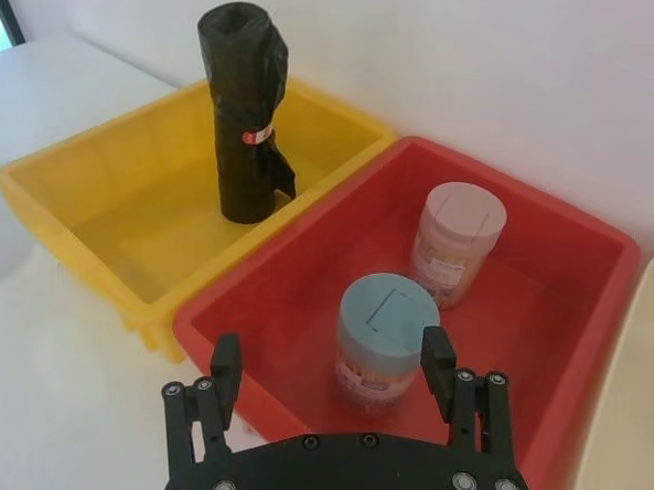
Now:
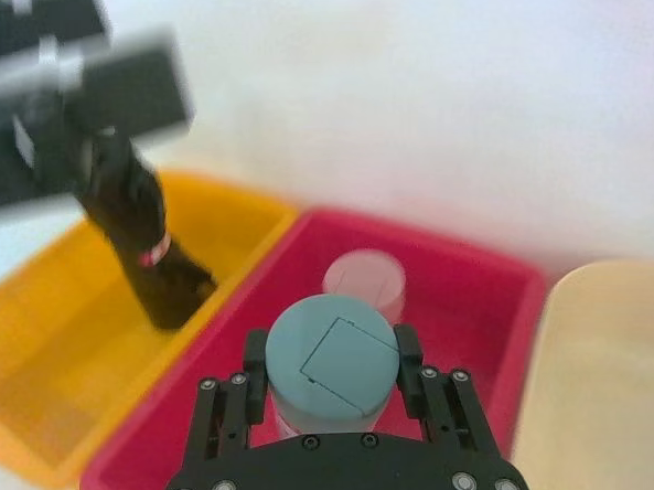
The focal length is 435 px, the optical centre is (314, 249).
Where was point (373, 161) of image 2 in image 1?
[493, 99]
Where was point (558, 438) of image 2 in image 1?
[611, 403]
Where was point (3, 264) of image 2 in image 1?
[74, 124]
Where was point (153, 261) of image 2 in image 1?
[256, 139]
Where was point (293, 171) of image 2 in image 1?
[400, 94]
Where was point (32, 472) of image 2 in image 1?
[124, 304]
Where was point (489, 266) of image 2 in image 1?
[586, 227]
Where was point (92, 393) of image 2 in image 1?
[158, 260]
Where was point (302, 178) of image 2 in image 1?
[407, 103]
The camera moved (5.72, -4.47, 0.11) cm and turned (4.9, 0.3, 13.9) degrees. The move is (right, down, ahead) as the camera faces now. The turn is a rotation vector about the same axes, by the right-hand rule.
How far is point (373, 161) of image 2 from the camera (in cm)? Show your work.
Match in image 1: (493, 99)
Lens distortion: small
Corrected for the turn = (493, 99) rotated by (-4.9, -0.3, -13.9) degrees = (450, 103)
Parallax in x = 450 - 373 = 77 px
Pixels from centre = 450 - 314 = 136 px
Depth = (focal length * move right - pixels from centre * move ahead) / parallax = (435 * 5.72 - 136 * 0.11) / 77 = (2488.2 - 14.96) / 77 = 2473.24 / 77 = 32.1 cm
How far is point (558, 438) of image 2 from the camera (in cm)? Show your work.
Match in image 1: (611, 403)
Lens distortion: small
Corrected for the turn = (611, 403) rotated by (-4.9, -0.3, -13.9) degrees = (649, 366)
Parallax in x = 649 - 558 = 91 px
Pixels from centre = 649 - 314 = 335 px
Depth = (focal length * move right - pixels from centre * move ahead) / parallax = (435 * 5.72 - 335 * 0.11) / 91 = (2488.2 - 36.85) / 91 = 2451.35 / 91 = 26.9 cm
